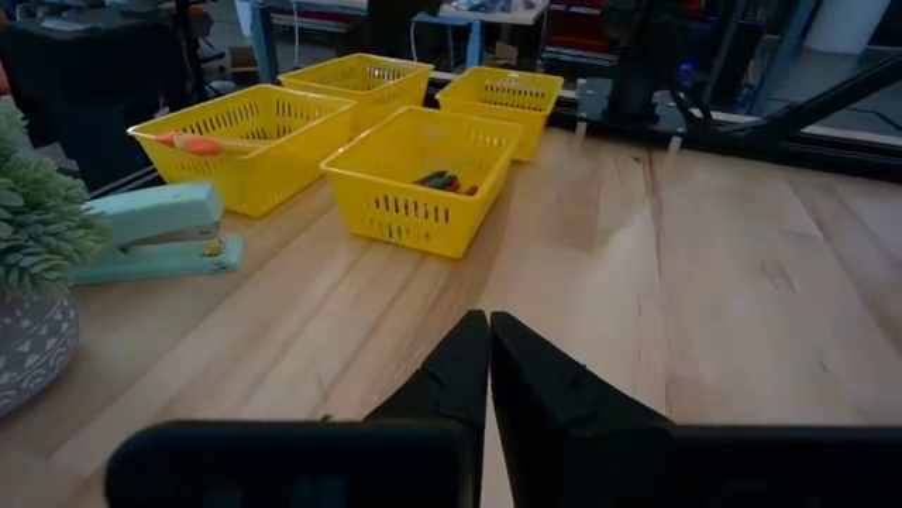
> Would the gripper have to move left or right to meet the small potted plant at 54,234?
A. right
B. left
B
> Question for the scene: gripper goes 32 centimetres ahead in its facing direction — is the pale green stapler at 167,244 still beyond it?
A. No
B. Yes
A
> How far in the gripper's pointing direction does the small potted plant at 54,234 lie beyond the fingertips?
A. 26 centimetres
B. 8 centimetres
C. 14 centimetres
B
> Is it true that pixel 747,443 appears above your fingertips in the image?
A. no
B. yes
A
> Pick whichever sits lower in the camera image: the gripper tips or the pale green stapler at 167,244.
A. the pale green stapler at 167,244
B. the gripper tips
B
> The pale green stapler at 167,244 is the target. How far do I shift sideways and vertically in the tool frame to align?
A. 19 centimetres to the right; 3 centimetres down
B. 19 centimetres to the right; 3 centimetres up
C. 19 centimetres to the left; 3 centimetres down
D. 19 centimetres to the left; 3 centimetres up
C
